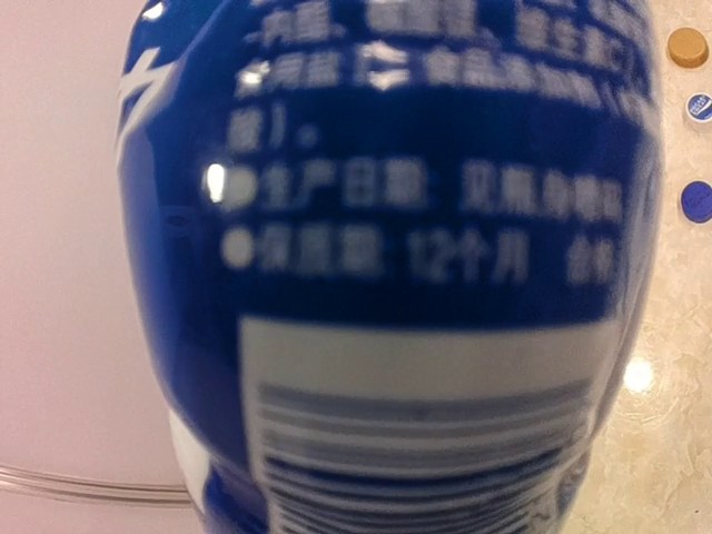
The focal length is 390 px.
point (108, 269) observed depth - 50.3 cm
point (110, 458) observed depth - 50.2 cm
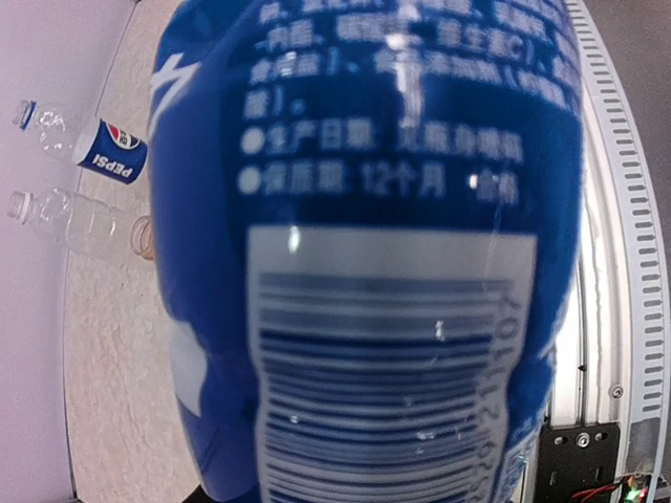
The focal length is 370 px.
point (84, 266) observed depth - 52.4 cm
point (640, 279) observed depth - 22.9 cm
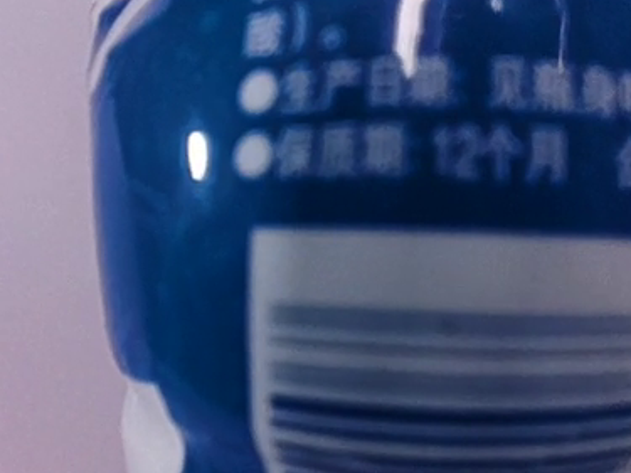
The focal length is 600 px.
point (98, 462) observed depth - 57.0 cm
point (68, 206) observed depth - 55.2 cm
